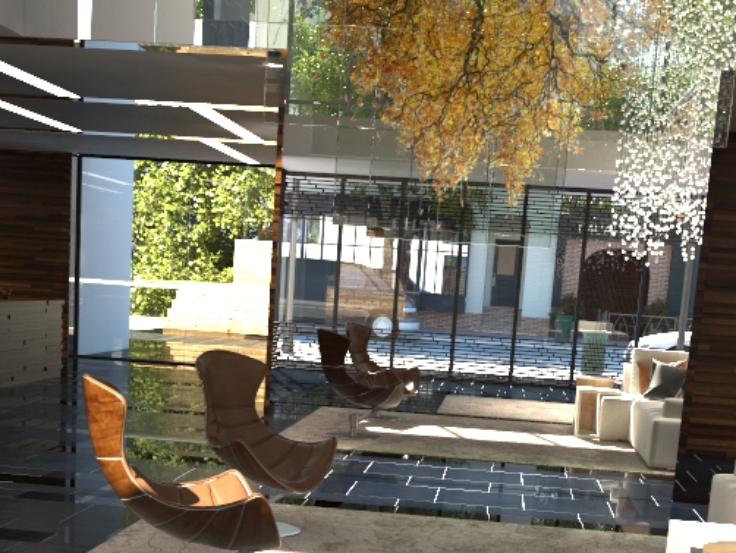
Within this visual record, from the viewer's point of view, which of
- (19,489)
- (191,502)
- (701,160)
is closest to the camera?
(191,502)

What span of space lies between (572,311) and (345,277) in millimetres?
1547

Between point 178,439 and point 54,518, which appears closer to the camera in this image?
point 54,518

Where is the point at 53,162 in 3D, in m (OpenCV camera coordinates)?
(-4.34, -1.52, 18.07)

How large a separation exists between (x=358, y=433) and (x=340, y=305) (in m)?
0.88

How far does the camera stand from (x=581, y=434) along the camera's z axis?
8.55m

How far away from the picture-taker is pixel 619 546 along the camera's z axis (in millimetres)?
6757

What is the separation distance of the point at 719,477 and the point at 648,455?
5.39 ft

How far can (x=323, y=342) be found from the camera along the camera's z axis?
8756mm

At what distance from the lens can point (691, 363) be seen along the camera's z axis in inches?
447

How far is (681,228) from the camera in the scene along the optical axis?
8502 millimetres

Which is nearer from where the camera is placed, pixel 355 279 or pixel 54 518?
pixel 54 518

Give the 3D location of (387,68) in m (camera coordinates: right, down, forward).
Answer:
(0.11, -1.18, 7.80)

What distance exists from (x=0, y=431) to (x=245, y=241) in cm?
854

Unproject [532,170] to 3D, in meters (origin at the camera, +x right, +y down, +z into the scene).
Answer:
(0.97, -0.60, 7.70)

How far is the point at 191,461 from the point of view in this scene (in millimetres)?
8920

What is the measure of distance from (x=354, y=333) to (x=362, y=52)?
1908mm

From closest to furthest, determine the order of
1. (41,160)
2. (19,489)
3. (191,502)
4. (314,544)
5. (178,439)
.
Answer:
1. (191,502)
2. (314,544)
3. (19,489)
4. (178,439)
5. (41,160)

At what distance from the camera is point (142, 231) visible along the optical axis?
18.3 m

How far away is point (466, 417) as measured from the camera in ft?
28.3

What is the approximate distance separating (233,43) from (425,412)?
9.05ft

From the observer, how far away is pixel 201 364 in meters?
6.65

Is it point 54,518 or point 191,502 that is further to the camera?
point 54,518
